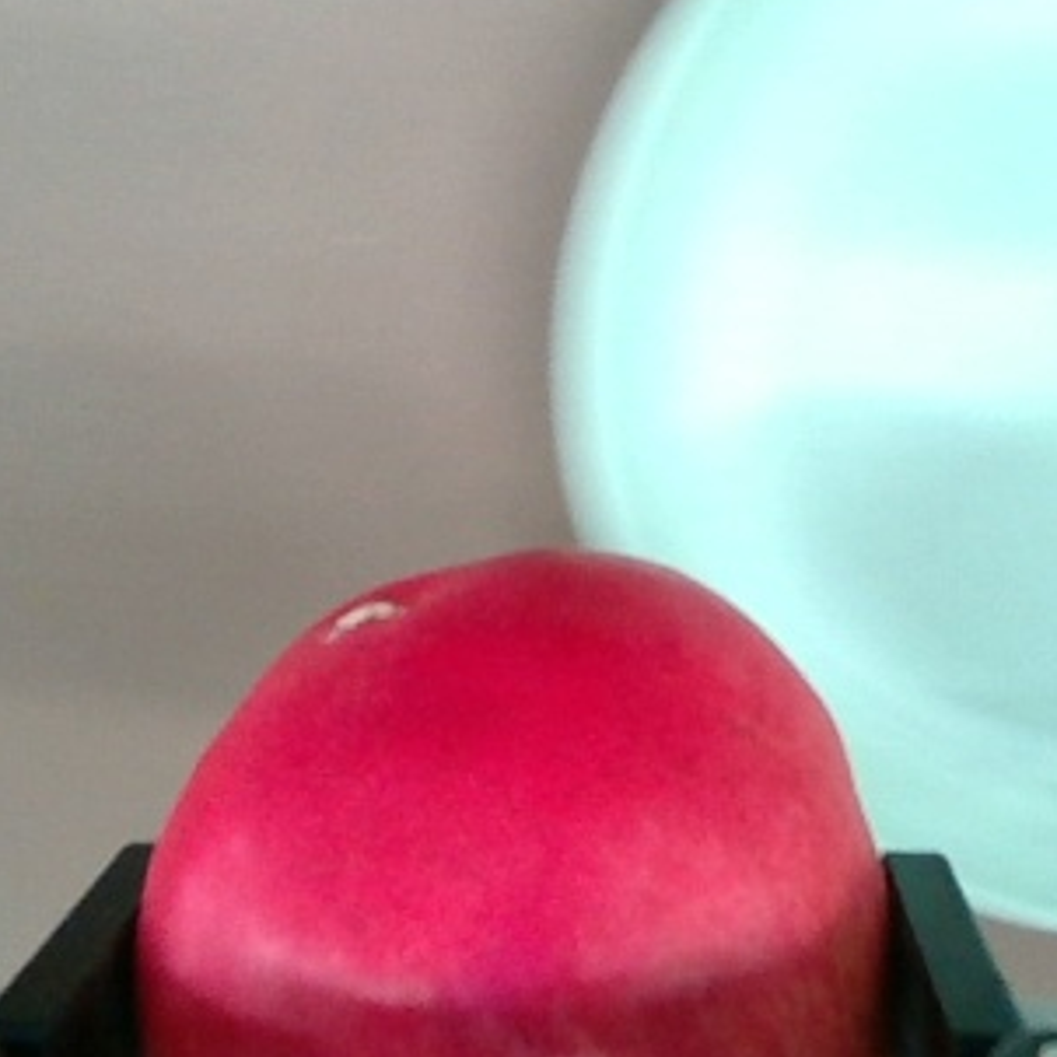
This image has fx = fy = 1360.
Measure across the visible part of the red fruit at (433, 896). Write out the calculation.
True size ~ 7.0 cm
Opposite edges: (145, 896), (887, 896)
Apparent size = 887 - 145 = 742 px
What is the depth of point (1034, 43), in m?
0.235
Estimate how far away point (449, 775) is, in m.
0.116
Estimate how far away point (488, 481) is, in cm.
27.9
